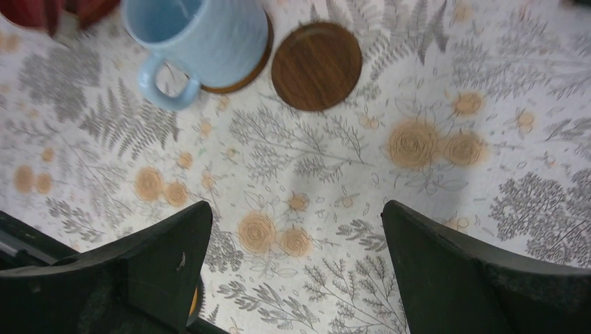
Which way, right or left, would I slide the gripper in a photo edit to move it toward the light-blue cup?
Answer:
left
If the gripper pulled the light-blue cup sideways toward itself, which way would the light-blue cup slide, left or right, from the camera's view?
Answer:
right
